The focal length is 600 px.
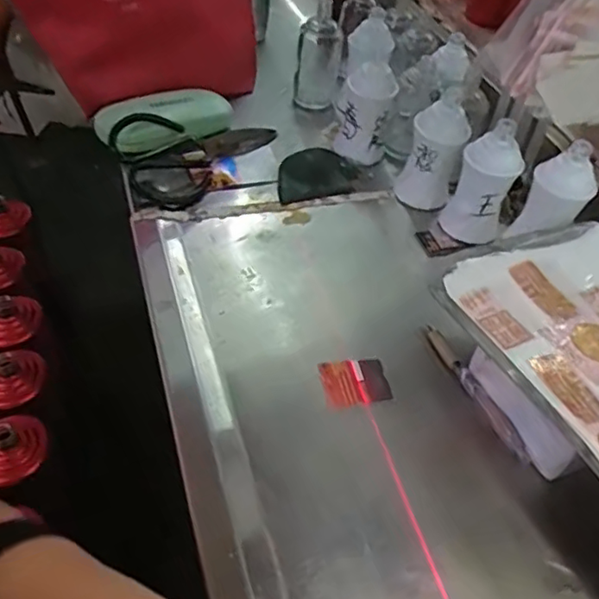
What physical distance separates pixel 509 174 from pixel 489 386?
208 mm

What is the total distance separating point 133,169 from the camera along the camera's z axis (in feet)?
1.909

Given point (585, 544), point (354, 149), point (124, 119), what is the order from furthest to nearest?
point (354, 149) > point (124, 119) > point (585, 544)

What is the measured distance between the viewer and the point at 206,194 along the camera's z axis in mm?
614

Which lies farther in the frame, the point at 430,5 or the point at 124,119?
the point at 430,5

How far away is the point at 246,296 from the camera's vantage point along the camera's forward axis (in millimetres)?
519

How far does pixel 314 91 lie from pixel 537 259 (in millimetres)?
390

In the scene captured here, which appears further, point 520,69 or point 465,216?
point 465,216

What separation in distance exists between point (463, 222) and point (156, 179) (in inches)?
12.16

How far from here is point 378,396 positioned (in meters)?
0.466

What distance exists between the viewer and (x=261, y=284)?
20.99 inches

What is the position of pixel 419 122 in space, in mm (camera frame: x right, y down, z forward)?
(120, -177, 603)

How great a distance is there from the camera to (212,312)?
502 millimetres

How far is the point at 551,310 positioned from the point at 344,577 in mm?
259

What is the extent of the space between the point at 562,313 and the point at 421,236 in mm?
166

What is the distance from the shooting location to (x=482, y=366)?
0.472 metres

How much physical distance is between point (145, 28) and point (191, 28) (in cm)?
9.8

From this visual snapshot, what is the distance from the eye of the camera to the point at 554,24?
0.453 m

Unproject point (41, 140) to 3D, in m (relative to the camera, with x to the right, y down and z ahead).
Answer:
(-0.699, -0.432, 1.635)

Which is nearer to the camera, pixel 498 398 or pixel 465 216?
pixel 498 398

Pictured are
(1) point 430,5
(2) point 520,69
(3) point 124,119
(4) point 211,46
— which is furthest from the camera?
(1) point 430,5

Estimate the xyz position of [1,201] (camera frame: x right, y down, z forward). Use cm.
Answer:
(-41.9, -13.8, 84.7)

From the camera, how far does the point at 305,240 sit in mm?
586
